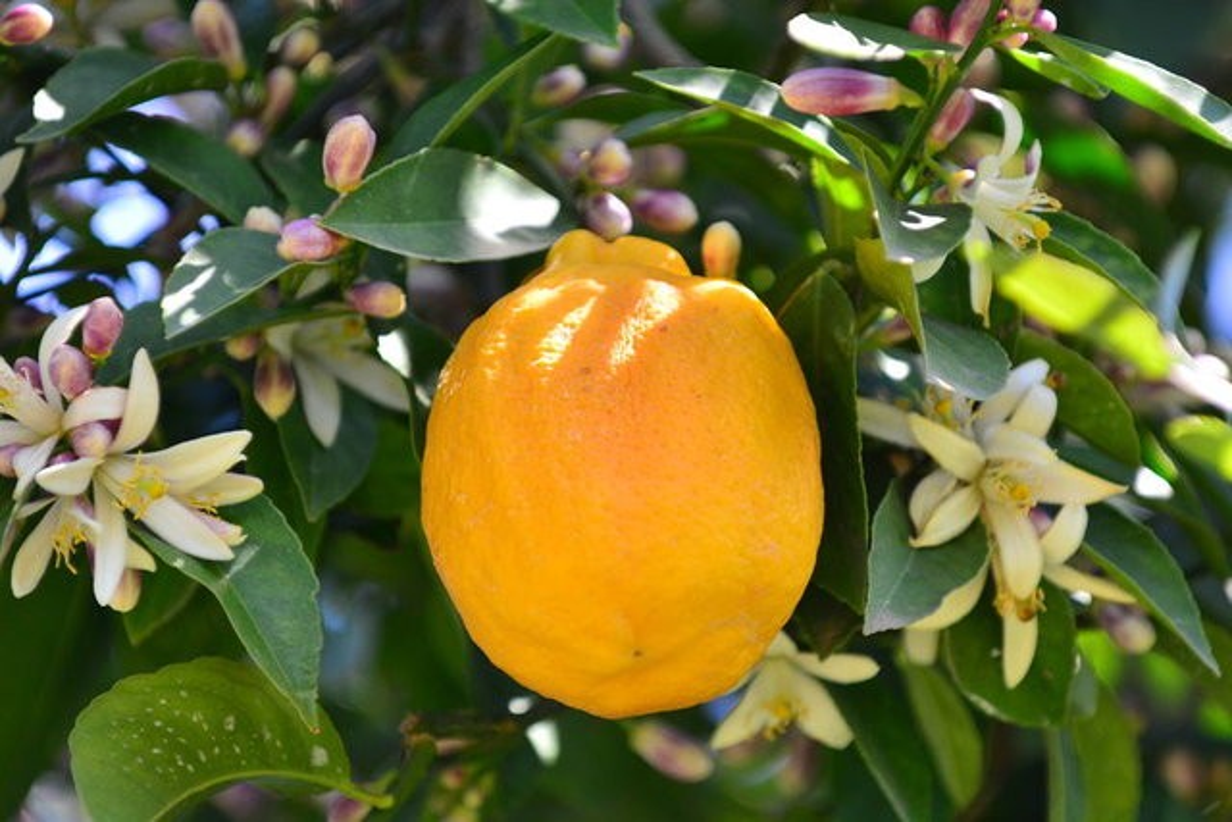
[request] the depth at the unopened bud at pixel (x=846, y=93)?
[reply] Depth: 56.4 cm.
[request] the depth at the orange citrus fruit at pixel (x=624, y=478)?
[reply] Depth: 50.8 cm.
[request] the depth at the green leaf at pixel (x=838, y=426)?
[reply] Depth: 55.9 cm.
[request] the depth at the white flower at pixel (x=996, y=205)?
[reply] Depth: 57.2 cm.
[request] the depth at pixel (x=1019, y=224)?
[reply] Depth: 56.9 cm.
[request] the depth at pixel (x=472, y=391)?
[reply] Depth: 52.6 cm.
